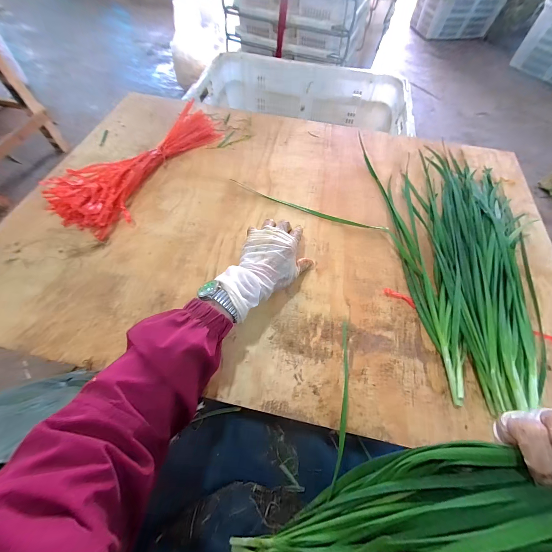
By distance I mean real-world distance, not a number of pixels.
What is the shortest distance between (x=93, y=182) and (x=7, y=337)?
25.6 centimetres

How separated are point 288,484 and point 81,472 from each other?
0.270 metres

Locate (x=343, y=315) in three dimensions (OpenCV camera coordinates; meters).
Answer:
(0.096, 0.057, 0.346)

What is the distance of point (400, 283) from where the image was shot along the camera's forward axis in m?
0.375

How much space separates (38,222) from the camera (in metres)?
0.414

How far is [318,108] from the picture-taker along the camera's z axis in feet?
3.088

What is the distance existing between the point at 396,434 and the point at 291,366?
0.141 metres

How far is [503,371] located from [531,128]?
1.990 metres

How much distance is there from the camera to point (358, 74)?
0.853 m

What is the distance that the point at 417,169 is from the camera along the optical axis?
0.498 metres

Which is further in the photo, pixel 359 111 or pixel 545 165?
pixel 545 165

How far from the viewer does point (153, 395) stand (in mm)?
206

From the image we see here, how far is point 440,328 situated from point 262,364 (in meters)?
0.246

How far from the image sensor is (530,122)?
1.475m

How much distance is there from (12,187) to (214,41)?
1.315 metres

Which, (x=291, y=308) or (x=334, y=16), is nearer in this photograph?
(x=291, y=308)

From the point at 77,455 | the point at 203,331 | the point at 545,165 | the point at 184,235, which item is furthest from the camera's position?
the point at 545,165

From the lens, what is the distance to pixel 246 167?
0.487m

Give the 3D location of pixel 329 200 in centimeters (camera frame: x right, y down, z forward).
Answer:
(9.9, -14.1, 45.2)

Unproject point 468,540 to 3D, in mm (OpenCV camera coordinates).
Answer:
(126, 173, 159)

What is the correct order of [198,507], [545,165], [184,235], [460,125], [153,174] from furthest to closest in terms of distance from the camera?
[460,125]
[545,165]
[153,174]
[184,235]
[198,507]

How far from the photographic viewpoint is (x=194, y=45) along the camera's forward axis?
132.7 cm
